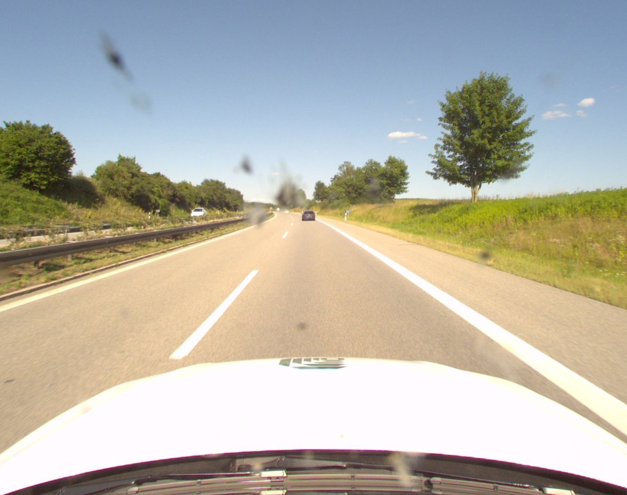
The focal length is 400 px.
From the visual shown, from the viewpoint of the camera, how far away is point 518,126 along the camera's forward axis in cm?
2908

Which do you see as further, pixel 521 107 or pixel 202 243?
pixel 521 107

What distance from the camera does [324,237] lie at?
2239cm

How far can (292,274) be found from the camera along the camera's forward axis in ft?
32.1

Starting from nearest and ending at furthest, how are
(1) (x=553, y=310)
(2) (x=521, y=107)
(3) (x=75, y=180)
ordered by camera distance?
(1) (x=553, y=310) < (2) (x=521, y=107) < (3) (x=75, y=180)

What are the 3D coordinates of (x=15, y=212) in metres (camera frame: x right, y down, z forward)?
(-23.66, -2.77, 31.23)

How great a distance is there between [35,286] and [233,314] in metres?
5.00

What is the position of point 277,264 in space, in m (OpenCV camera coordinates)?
(-1.03, 0.46, 11.51)

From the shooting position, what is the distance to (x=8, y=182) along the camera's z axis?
3622cm

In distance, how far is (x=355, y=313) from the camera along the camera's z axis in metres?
6.08

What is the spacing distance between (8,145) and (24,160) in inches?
72.5

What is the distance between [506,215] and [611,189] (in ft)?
15.5

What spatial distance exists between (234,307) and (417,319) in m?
2.87

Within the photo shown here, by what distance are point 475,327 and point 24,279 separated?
861cm

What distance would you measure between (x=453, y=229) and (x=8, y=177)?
3805cm

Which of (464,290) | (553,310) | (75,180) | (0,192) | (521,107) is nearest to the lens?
(553,310)

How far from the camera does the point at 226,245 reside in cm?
1866

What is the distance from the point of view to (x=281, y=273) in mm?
9985

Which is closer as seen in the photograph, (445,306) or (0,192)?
(445,306)

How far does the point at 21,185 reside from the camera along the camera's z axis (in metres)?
37.2

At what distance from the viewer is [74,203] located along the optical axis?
42.3 m

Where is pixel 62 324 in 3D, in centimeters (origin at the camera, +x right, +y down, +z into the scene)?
(-354, 105, 570)

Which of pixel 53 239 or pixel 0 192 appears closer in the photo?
pixel 53 239
